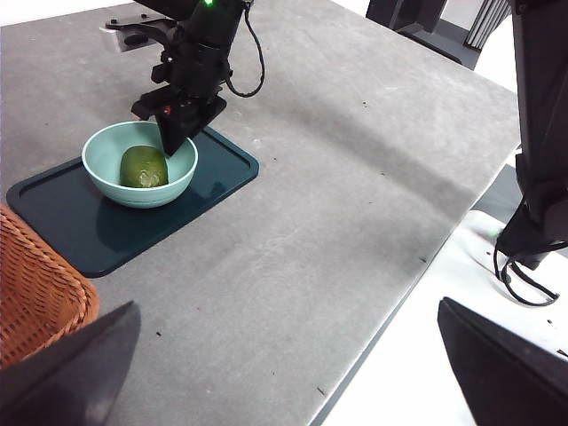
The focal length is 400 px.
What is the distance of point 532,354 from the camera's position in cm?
8.6

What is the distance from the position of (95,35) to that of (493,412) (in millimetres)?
844

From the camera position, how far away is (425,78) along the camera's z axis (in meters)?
0.866

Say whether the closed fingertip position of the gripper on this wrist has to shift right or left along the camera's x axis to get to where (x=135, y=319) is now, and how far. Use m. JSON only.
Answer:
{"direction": "left", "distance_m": 0.047}

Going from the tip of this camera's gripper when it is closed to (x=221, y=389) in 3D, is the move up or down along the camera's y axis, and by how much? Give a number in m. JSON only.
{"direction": "down", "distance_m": 0.124}

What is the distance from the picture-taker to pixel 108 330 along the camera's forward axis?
0.103 meters

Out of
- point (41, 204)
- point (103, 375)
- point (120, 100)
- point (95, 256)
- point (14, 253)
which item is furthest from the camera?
point (120, 100)

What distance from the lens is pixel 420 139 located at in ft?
2.284

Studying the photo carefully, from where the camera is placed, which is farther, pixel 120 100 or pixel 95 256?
pixel 120 100

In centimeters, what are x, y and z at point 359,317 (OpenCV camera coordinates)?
(7.4, 11.1, 43.0)

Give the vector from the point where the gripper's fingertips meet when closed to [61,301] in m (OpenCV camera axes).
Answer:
(-0.195, 0.045, 0.220)

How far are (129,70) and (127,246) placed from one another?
38.0 cm

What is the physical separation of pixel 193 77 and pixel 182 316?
0.816 ft

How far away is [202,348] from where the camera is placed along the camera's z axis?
376mm

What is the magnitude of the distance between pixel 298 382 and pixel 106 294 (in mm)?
204

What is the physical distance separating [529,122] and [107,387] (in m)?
0.444

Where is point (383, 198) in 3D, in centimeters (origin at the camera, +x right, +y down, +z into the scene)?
(13.2, -2.2, 57.2)

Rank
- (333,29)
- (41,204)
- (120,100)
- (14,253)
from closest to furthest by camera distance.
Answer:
(14,253), (41,204), (120,100), (333,29)

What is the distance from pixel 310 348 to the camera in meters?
0.396

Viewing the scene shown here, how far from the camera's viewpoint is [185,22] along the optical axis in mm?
413

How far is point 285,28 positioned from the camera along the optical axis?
0.910m

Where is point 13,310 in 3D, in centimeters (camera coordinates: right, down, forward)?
(-24.8, 8.7, 36.2)

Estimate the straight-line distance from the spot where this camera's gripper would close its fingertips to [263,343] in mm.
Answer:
285

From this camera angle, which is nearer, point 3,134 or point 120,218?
point 120,218

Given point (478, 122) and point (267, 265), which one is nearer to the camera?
point (267, 265)

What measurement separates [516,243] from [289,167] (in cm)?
31.2

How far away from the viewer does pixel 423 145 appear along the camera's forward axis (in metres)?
0.685
